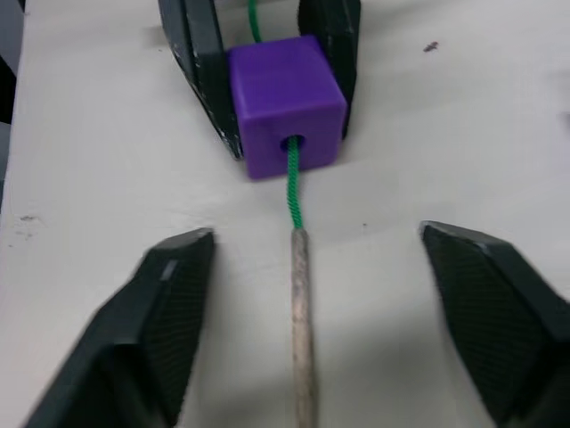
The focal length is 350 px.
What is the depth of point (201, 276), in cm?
9.1
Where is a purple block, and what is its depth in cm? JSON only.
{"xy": [286, 93], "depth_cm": 9.6}
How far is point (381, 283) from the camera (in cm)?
9.7
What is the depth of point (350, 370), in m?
0.09
